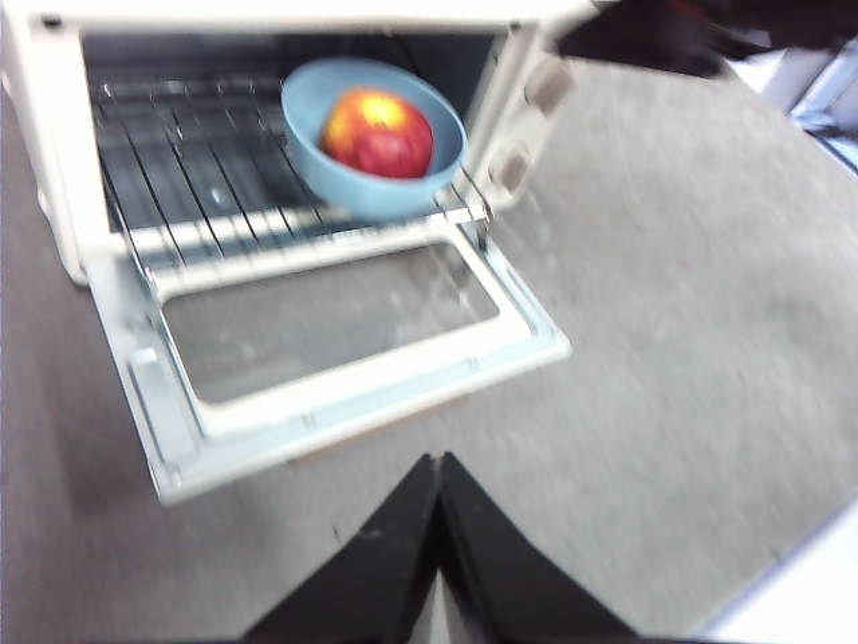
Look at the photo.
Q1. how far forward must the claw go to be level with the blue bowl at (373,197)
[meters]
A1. approx. 0.276 metres

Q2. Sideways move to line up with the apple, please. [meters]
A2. 0.039 metres to the left

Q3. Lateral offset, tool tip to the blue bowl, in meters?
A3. 0.042 metres to the left

